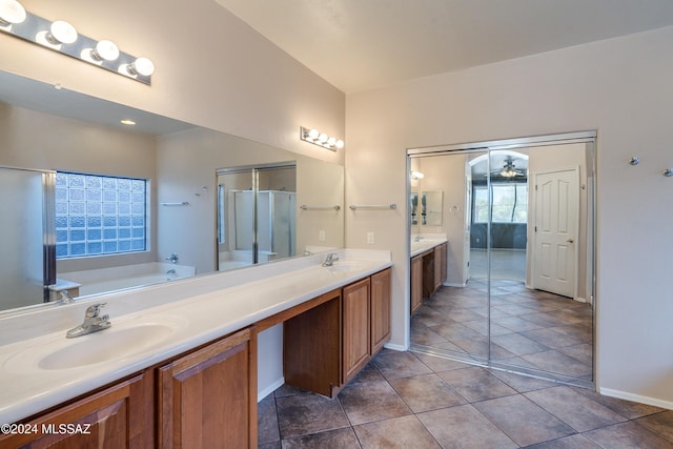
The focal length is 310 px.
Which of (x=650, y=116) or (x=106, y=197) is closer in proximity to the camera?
(x=106, y=197)

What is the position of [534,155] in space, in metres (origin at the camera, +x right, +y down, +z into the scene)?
(1.73, -0.61, 2.67)

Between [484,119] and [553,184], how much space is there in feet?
2.73

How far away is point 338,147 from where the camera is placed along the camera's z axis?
123 inches

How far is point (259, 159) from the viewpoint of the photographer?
7.32ft

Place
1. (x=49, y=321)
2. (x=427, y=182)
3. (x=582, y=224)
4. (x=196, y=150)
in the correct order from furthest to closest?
1. (x=427, y=182)
2. (x=582, y=224)
3. (x=196, y=150)
4. (x=49, y=321)

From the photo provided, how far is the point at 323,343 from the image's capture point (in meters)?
2.23

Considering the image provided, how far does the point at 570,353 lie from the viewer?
259cm

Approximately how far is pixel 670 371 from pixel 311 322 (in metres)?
2.52

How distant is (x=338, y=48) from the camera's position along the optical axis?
237 cm

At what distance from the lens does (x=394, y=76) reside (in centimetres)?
282

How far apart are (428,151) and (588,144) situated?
1.22 metres

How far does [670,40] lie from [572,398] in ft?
8.51

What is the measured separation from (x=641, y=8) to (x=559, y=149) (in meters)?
0.97

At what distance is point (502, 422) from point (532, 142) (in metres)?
2.12

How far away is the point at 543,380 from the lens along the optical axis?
248cm

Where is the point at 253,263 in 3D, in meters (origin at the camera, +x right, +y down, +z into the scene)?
(-0.59, 0.28, 2.19)

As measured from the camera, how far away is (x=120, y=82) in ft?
4.61

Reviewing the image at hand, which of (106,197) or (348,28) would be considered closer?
(106,197)

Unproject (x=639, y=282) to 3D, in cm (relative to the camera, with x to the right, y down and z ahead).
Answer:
(216, 41, 218)

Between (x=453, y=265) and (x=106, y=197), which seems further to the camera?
(x=453, y=265)

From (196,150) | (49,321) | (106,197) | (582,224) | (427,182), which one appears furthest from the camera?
(427,182)

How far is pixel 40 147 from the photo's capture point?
122 centimetres
